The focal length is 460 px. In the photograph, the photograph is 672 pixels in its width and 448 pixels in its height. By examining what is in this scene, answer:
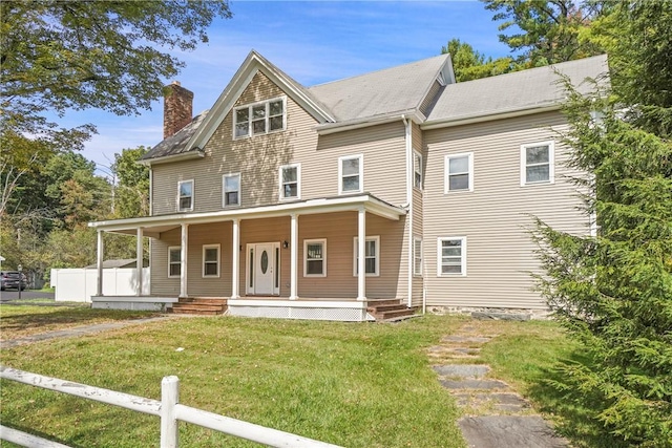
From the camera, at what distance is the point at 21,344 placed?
8.50 m

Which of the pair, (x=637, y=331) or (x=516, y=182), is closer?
(x=637, y=331)

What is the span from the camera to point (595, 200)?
4078 mm

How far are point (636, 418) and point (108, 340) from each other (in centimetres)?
856

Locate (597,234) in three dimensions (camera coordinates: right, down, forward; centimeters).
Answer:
(250, 10, 436)

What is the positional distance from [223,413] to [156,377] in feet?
5.72

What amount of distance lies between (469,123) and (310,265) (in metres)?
7.00

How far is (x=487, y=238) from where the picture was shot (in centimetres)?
1394

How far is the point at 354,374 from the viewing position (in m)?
6.39

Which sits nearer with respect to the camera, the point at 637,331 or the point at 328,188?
the point at 637,331

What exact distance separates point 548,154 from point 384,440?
37.6 ft

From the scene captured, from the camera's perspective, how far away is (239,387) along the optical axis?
18.6ft

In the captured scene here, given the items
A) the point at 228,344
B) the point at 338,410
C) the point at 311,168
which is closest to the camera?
the point at 338,410

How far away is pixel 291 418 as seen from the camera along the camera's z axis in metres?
4.72

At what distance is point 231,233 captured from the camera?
17.2 m

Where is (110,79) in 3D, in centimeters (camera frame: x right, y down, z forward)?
(-632, -407, 1281)

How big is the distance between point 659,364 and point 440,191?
11.8 meters

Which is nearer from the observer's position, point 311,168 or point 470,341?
point 470,341

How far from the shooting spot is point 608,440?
420 cm

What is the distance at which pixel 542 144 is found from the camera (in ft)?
43.9

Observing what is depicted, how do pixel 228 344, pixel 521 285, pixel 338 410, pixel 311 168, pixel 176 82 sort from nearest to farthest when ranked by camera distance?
pixel 338 410 < pixel 228 344 < pixel 521 285 < pixel 311 168 < pixel 176 82

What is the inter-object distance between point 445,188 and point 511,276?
3.40 metres

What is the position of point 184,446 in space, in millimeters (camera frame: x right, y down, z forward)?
(-1380, 2025, 4152)
